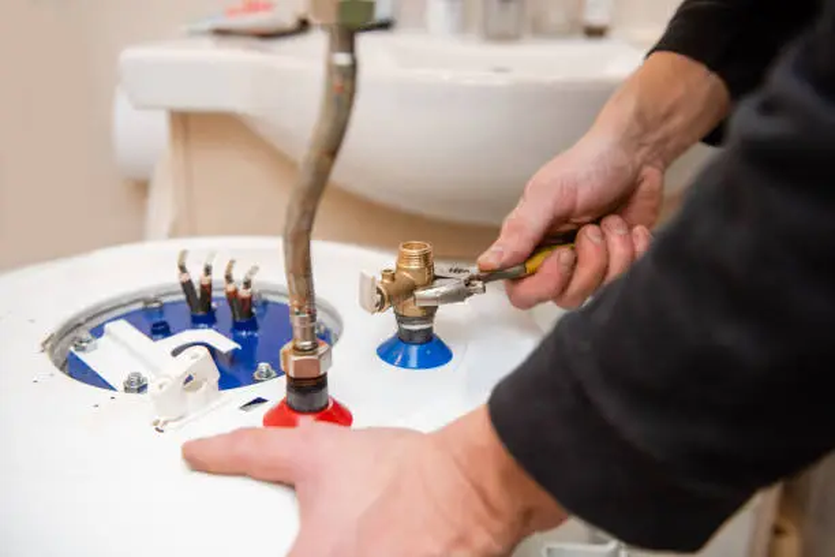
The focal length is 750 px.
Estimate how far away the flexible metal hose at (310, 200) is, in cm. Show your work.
Edge pixels: (345, 26), (294, 344)
Physical size ≈ 12.4 cm
Apparent size = √((345 - 294)² + (344 - 26)²) = 322 px
Depth = focal length × physical size / apparent size = 750 × 12.4 / 322 = 28.9 cm
